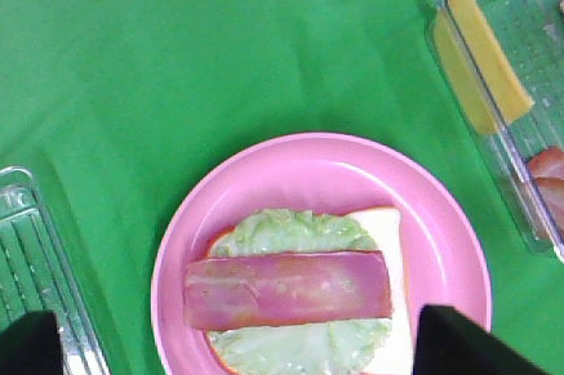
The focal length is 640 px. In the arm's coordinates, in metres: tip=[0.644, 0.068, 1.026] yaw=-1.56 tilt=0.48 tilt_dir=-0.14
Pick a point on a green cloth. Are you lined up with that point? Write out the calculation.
Green cloth: at (107, 49)
Spot straight below the gripper: (191, 287)
Gap right in the image ≈ -0.060 m
Gap up in the image ≈ 0.159 m
Image right, in the arm's axes = (cos(yaw), sin(yaw)) = (cos(-1.56), sin(-1.56)) = (0.011, -1.000)
Image up, in the arm's axes = (-sin(yaw), cos(yaw)) = (1.000, 0.011)
Move = gap right * image right + gap up * image up = -0.060 * (0.011, -1.000) + 0.159 * (1.000, 0.011) = (0.158, 0.062) m
Target = tip + move = (0.644, 0.068) + (0.158, 0.062) = (0.802, 0.130) m
Distance to move = sqrt(0.158^2 + 0.062^2) = 0.170 m
Lined up (within 0.02 m)? 0.170 >= 0.02, so no
